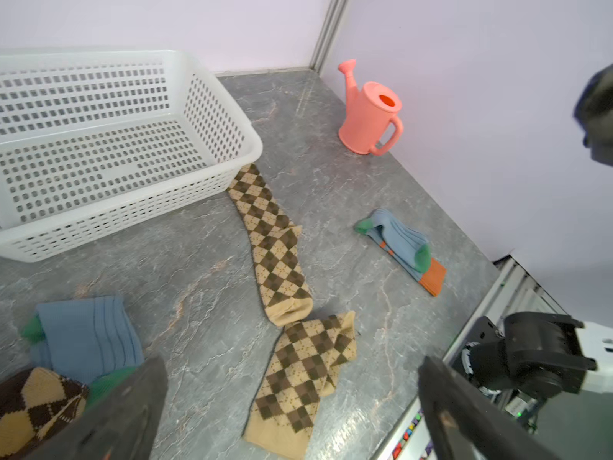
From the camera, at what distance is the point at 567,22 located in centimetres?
45.7

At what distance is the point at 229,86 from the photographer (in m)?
0.589

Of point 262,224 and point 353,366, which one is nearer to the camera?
point 353,366

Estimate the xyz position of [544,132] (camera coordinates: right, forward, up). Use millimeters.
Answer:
(445, 522, 173)

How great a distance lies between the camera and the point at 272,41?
663 mm

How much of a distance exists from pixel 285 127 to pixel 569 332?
0.551 meters

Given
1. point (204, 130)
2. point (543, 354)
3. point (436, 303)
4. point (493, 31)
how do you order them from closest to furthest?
1. point (543, 354)
2. point (204, 130)
3. point (436, 303)
4. point (493, 31)

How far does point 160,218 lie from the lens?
0.372 m

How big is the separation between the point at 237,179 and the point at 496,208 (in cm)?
57.2

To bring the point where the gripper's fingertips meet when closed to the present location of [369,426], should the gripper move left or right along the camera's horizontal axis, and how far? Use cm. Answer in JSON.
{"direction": "right", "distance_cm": 8.6}

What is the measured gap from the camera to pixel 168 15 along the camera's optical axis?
474 millimetres

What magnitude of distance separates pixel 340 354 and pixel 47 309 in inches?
13.58

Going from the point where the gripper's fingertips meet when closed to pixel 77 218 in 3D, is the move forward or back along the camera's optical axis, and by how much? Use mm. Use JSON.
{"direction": "forward", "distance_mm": 136}

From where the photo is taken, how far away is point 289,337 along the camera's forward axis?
0.348 metres

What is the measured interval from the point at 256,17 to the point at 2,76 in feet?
1.603

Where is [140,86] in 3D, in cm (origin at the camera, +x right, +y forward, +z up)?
(-28.0, 41.0, 22.5)

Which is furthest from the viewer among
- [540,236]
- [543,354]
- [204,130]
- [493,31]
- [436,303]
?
[540,236]

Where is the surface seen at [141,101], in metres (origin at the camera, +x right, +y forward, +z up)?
(-0.287, 0.425, 0.209)

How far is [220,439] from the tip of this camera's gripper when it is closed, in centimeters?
25.8

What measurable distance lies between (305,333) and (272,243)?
133 mm

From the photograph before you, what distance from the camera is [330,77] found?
30.64 inches

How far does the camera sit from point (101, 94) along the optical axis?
0.378 m

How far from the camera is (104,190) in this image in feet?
1.155

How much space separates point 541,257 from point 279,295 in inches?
23.26

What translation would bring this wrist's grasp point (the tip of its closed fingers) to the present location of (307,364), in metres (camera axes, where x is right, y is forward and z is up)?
(0.008, 0.240, -0.112)

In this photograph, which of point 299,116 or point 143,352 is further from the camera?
point 299,116
